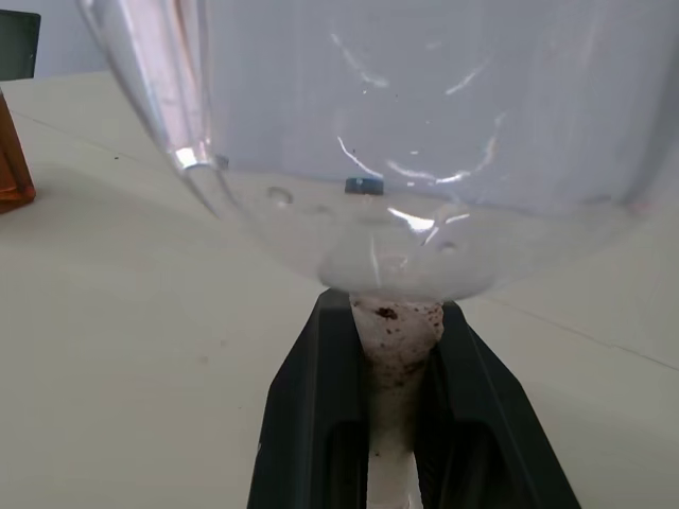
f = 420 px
**Question:** Looking at this photo, what's the depth of point [275, 391]? Reply in plain English.
**Answer:** From the lens, point [275, 391] is about 63 mm away.

**Question:** Please compare point [540, 317] and point [285, 386] and say which is nearer to the camera. Reply in plain English.
**Answer:** Of the two, point [540, 317] and point [285, 386], the one nearest the camera is point [285, 386].

**Question:** Distance from point [407, 428] to point [540, 317]? Reply in plain English.
**Answer:** Point [407, 428] lies at a distance from point [540, 317] of about 152 mm.

**Question:** Quick one: depth of point [407, 428]? Reply in plain English.
**Answer:** The distance from the camera to point [407, 428] comes out to 71 mm.

**Question:** How far from the camera would you say point [380, 424] is? Reply in plain English.
**Answer:** The distance from the camera to point [380, 424] comes out to 70 mm.

